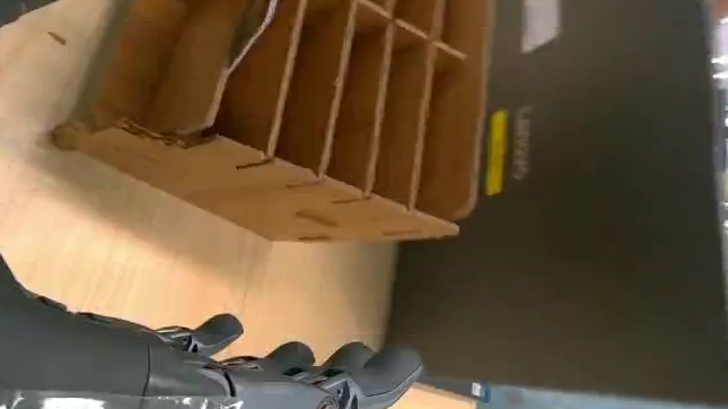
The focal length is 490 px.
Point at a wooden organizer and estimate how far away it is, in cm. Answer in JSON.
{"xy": [315, 141], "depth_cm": 22.8}
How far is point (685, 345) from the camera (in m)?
0.240
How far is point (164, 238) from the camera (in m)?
0.276
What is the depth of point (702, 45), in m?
0.274
